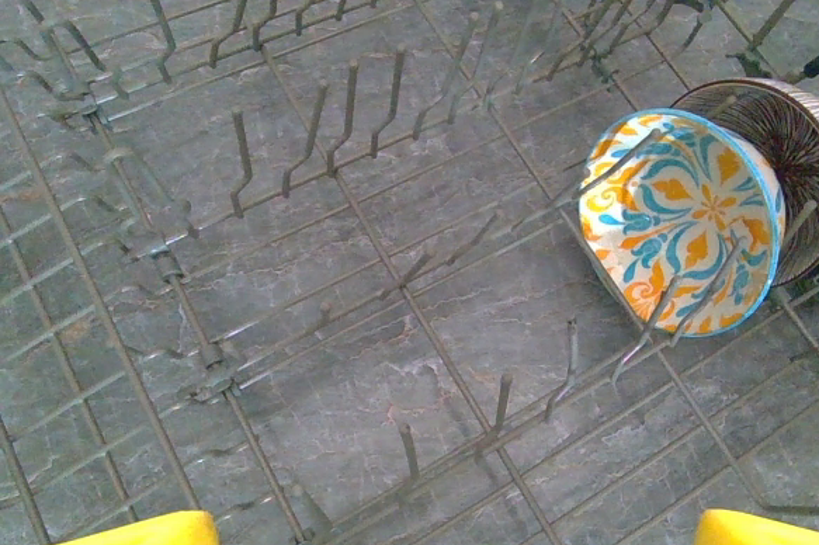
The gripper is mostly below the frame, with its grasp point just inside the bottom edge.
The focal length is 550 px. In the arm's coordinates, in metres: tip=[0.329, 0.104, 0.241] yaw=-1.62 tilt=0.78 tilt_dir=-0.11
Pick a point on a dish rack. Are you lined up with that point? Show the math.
Dish rack: pixel (499, 406)
Going straight down, the gripper lands at: (431, 522)
Offset right in the picture ≈ 0.039 m
Offset up in the picture ≈ 0.065 m
Picture right, in the arm's axes = (cos(yaw), sin(yaw)) = (cos(-1.62), sin(-1.62)) = (-0.049, -0.999)
Picture up, in the arm's axes = (-sin(yaw), cos(yaw)) = (0.999, -0.049)
Move = offset right · picture right + offset up · picture up = 0.039 · (-0.049, -0.999) + 0.065 · (0.999, -0.049) = (0.063, -0.042) m
New position = tip + move = (0.329, 0.104) + (0.063, -0.042) = (0.392, 0.062) m
Length of the move = √(0.063² + (-0.042)²) = 0.076 m
Lined up (within 0.02 m)? 0.076 ≥ 0.02, so no
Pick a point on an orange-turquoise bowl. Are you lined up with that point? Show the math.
Orange-turquoise bowl: pixel (682, 224)
Going straight down, the gripper lands at: (431, 522)
Offset right in the picture ≈ 0.146 m
Offset up in the picture ≈ 0.167 m
Picture right, in the arm's axes = (cos(yaw), sin(yaw)) = (cos(-1.62), sin(-1.62)) = (-0.049, -0.999)
Picture up, in the arm's axes = (-sin(yaw), cos(yaw)) = (0.999, -0.049)
Move = offset right · picture right + offset up · picture up = 0.146 · (-0.049, -0.999) + 0.167 · (0.999, -0.049) = (0.160, -0.154) m
New position = tip + move = (0.329, 0.104) + (0.160, -0.154) = (0.489, -0.050) m
Length of the move = √(0.160² + (-0.154)²) = 0.222 m
Lined up (within 0.02 m)? 0.222 ≥ 0.02, so no
